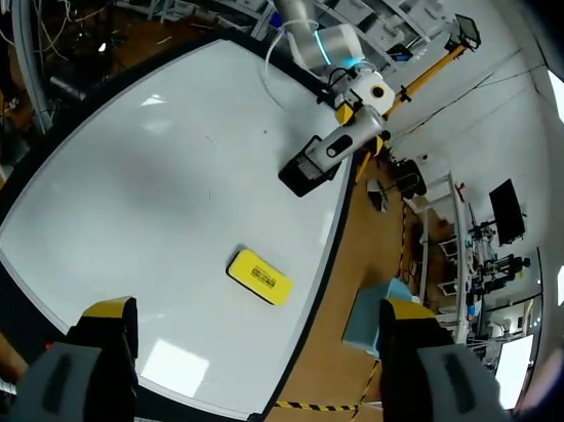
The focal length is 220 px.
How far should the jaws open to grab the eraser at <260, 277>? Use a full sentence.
The eraser at <260, 277> is approximately 5.3 cm in width.
